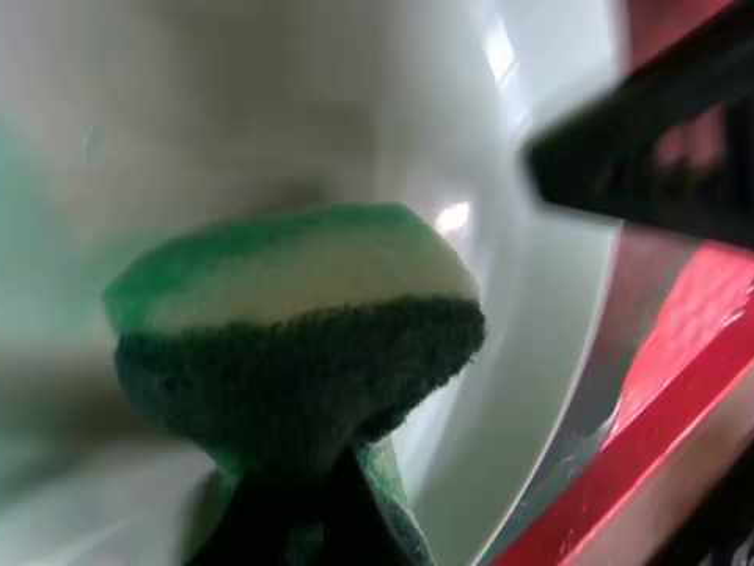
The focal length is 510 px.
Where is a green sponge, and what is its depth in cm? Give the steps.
Position in the image: (314, 374)
Endpoints: (278, 217), (323, 478)
Apparent size = √((323 − 278)² + (478 − 217)²) = 265 px
True size ≈ 4.2 cm
Distance from the camera = focal length × true size / apparent size = 510 × 4.2 / 265 = 8.1 cm
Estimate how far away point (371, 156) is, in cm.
9.8
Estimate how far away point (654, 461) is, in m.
0.225
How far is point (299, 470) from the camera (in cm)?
7.6
